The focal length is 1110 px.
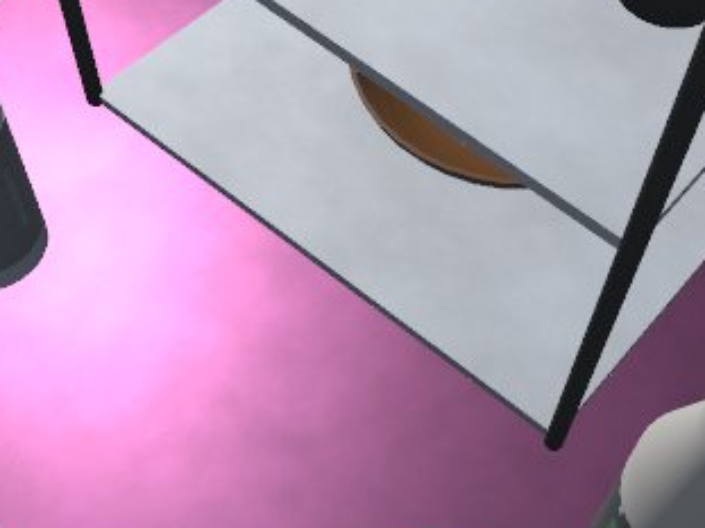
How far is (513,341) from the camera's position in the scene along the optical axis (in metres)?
0.603

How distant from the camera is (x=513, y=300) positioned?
24.31 inches

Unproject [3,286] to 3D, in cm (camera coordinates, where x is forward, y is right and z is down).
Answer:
(62.4, -18.5, 1.3)

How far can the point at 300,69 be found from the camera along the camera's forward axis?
2.325ft

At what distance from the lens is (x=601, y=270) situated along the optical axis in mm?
630

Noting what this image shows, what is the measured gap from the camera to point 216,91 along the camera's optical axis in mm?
697

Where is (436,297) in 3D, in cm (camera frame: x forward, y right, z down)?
(61.7, 4.7, 1.9)

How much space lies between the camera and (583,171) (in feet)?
1.462

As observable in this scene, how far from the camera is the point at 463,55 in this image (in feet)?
1.571

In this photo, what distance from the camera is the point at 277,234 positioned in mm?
647

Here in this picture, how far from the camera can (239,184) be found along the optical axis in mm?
658
